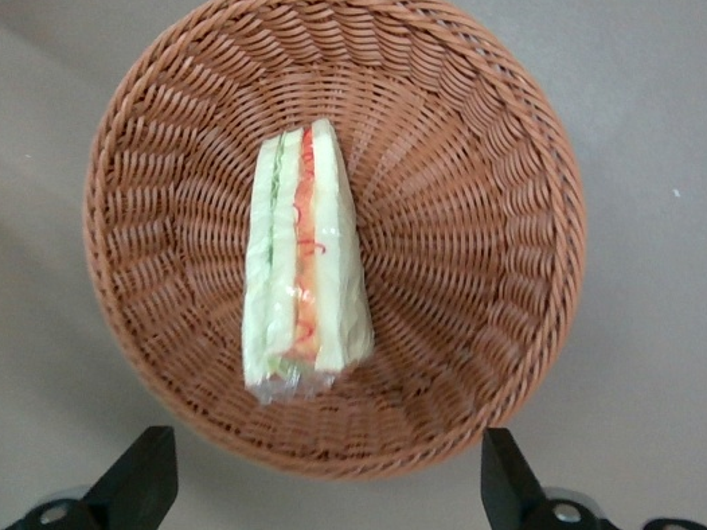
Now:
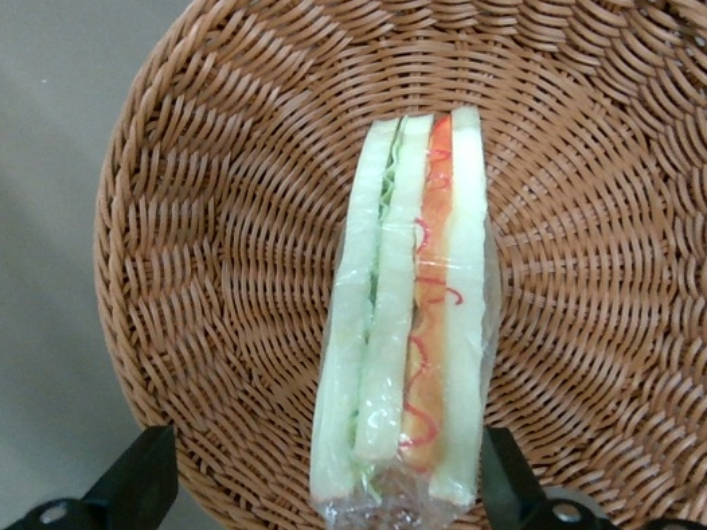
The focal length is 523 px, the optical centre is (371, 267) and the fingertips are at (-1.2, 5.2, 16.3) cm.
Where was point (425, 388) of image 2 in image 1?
[304, 307]
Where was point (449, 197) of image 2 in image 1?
[312, 184]
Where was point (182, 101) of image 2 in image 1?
[128, 154]
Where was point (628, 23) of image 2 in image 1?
[412, 42]
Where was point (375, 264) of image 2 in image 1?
[270, 238]
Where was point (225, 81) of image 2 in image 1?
[155, 133]
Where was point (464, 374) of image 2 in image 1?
[329, 295]
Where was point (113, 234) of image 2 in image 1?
[101, 257]
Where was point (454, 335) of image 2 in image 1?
[321, 272]
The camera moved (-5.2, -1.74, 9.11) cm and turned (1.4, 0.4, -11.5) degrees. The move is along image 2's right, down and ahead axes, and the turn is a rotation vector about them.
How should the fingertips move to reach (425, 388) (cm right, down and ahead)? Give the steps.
Same point in image 1: (304, 307)
Lens distortion: small
Without the rotation = (304, 307) rotated by (-1.4, -0.4, 11.5) degrees = (292, 305)
Disparity in x = 292 − 425 = -133 px
Pixels from centre = 292 − 371 = -79 px
Depth = (focal length × move right − pixels from centre × move ahead) ÷ disparity = (523 × (-5.2) − (-79) × 9.11) ÷ (-133) = (-2719.6 − (-719.69)) ÷ (-133) = -1999.91 ÷ (-133) = 15.0 cm
Right of the camera = (x − centre x) × depth ÷ focal length = (425 − 371) × 15.0 ÷ 523 = 1.5 cm
Down from the camera = (y − centre y) × depth ÷ focal length = (388 − 267) × 15.0 ÷ 523 = 3.5 cm
Offset = (right, down, depth) − fingertips = (1.5, 3.5, 15.0) − (-1.2, 5.2, 16.3) = (2.7, -1.7, -1.3) cm
Would closing now pinch that exact spot? no
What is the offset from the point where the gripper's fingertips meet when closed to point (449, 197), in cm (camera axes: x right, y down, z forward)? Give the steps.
Same point in image 1: (312, 184)
Lens distortion: small
Without the rotation = (312, 184) rotated by (-1.4, -0.4, 11.5) degrees = (325, 187)
Disparity in x = 325 − 449 = -124 px
Pixels from centre = 325 − 371 = -46 px
Depth = (focal length × move right − pixels from centre × move ahead) ÷ disparity = (523 × (-5.2) − (-46) × 9.11) ÷ (-124) = (-2719.6 − (-419.06)) ÷ (-124) = -2300.54 ÷ (-124) = 18.6 cm
Right of the camera = (x − centre x) × depth ÷ focal length = (449 − 371) × 18.6 ÷ 523 = 2.8 cm
Down from the camera = (y − centre y) × depth ÷ focal length = (197 − 267) × 18.6 ÷ 523 = -2.5 cm
Offset = (right, down, depth) − fingertips = (2.8, -2.5, 18.6) − (-1.2, 5.2, 16.3) = (4.0, -7.7, 2.3) cm
Would closing now pinch that exact spot? no
